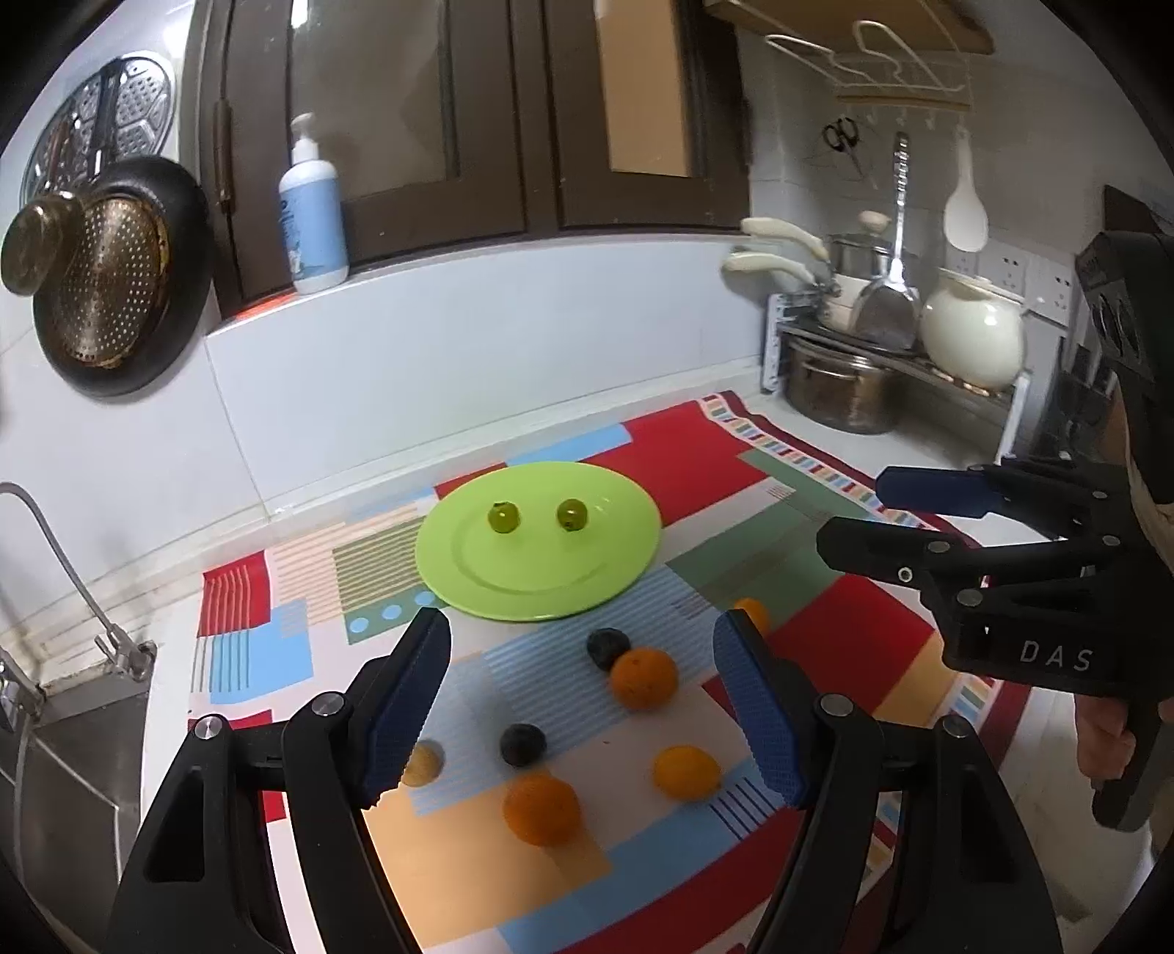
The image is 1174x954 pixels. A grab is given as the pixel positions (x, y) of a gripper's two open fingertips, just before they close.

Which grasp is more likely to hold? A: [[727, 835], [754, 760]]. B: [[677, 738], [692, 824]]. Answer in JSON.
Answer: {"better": "B", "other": "misses"}

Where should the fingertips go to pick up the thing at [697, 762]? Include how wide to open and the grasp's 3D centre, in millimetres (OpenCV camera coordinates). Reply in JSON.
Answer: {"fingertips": [[667, 818], [698, 744]], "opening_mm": 50, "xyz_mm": [56, 156, 209]}

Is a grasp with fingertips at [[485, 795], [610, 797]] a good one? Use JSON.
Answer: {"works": true}

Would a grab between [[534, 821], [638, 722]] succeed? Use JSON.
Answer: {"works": false, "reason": "finger_hits_object"}

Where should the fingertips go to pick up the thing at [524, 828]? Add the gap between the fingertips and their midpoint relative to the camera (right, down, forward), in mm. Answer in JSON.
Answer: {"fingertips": [[495, 840], [597, 795]], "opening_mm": 60, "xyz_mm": [-18, 170, 194]}

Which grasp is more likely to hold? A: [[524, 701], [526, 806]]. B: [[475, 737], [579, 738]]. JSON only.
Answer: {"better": "B", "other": "blocked"}

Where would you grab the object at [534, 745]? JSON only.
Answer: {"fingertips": [[489, 765], [564, 738]]}

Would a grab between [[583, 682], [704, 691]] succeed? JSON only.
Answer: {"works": true}

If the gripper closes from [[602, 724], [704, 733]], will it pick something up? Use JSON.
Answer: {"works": false, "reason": "slips"}

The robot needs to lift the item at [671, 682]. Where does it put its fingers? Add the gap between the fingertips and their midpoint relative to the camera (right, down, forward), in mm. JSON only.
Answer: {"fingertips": [[595, 685], [692, 691]], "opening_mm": 61, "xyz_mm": [39, 120, 262]}

